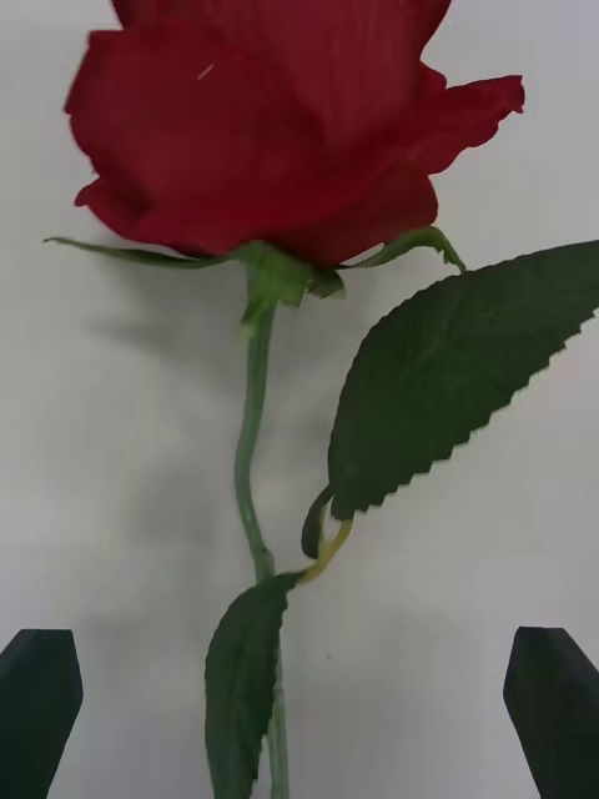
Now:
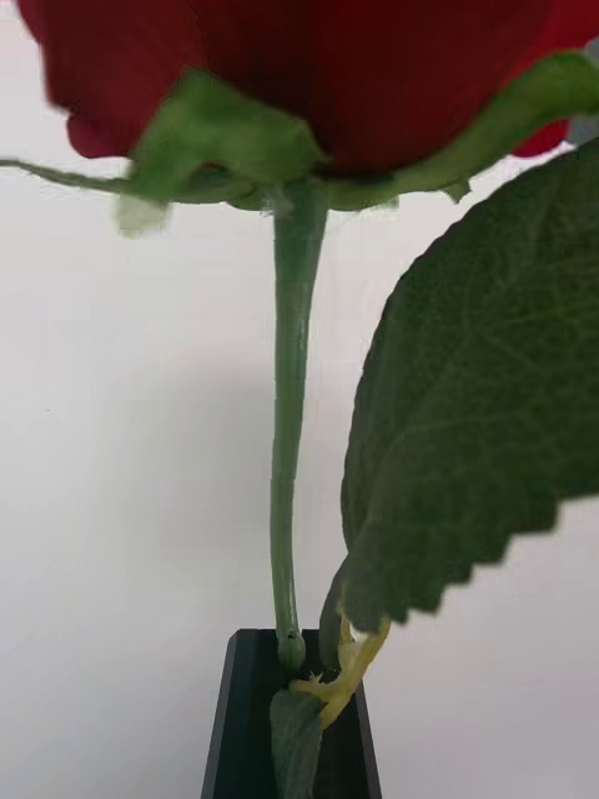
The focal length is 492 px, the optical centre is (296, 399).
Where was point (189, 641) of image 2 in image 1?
[390, 637]
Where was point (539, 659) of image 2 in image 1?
out of view
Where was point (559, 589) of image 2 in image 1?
out of view
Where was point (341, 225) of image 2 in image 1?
out of view
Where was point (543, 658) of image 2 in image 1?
out of view
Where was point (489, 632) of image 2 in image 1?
out of view
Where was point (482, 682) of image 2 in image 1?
out of view
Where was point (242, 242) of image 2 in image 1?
out of view
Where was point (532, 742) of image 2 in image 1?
out of view
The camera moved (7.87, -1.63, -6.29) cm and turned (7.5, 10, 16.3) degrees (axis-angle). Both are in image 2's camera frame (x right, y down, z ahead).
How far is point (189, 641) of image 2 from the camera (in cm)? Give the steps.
In image 1: (390, 637)
Lens distortion: small
Corrected for the turn = (390, 637) rotated by (-7.5, -10, -16.3) degrees = (382, 686)
Disparity in x = 382 − 189 = 193 px
Pixels from centre = 382 − 296 = 86 px
Depth = (focal length × move right − pixels from centre × move ahead) ÷ disparity = (492 × 7.87 − 86 × (-6.29)) ÷ 193 = (3872.04 − (-540.94)) ÷ 193 = 4412.98 ÷ 193 = 22.9 cm
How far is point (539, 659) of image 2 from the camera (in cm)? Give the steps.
In image 1: out of view, so can't triangulate
Depth by eye ≈ 31.8 cm
